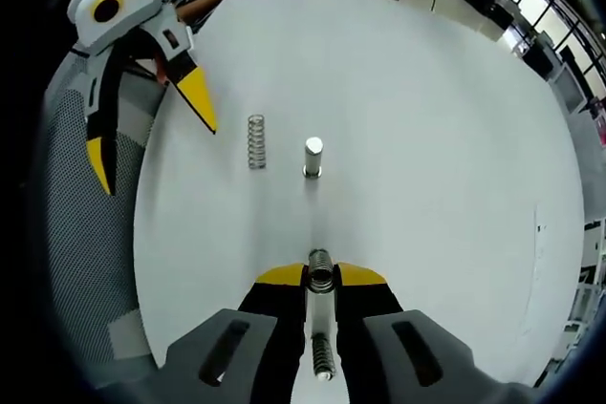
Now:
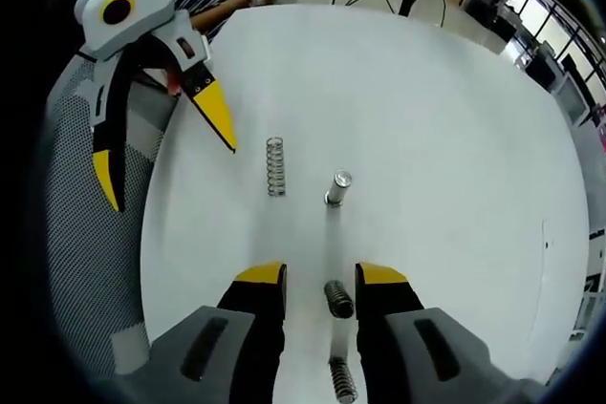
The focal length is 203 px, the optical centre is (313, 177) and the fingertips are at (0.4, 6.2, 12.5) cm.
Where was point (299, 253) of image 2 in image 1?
[280, 225]
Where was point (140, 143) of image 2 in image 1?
[133, 131]
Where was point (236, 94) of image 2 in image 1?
[222, 78]
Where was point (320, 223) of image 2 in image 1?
[299, 195]
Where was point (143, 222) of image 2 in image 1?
[136, 206]
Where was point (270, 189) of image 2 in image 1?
[250, 162]
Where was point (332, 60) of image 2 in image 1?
[317, 42]
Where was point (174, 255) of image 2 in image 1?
[165, 236]
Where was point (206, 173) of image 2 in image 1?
[193, 154]
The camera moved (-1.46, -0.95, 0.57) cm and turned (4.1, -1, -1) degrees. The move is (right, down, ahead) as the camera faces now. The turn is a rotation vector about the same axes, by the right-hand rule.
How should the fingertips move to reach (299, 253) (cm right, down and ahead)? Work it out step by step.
Same point in image 1: (280, 225)
Lens distortion: small
With the camera's turn undone = (280, 225) rotated by (-4.1, 1, 1) degrees = (282, 240)
Disparity in x = 282 - 299 = -17 px
Pixels from centre = 282 - 313 = -31 px
Depth = (focal length × move right - pixels from centre × move ahead) / disparity = (203 × (-1.46) - (-31) × 0.57) / (-17) = (-296.38 - (-17.67)) / (-17) = -278.71 / (-17) = 16.4 cm
Right of the camera ≈ -1.2 cm
Down from the camera ≈ 6.4 cm
Offset = (right, down, depth) - fingertips = (-1.2, 6.4, 16.4) - (0.4, 6.2, 12.5) = (-1.6, 0.2, 3.9) cm
Is that point where the fingertips would close? no
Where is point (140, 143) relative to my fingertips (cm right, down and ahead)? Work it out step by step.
Same point in image 1: (133, 131)
Lens distortion: too large to triangulate
Depth by eye ≈ 18.4 cm
Right of the camera ≈ -21.8 cm
Down from the camera ≈ -4.3 cm
Offset = (right, down, depth) - fingertips = (-21.8, -4.3, 18.4) - (0.4, 6.2, 12.5) = (-22.2, -10.5, 5.9) cm
Is that point where the fingertips would close? no
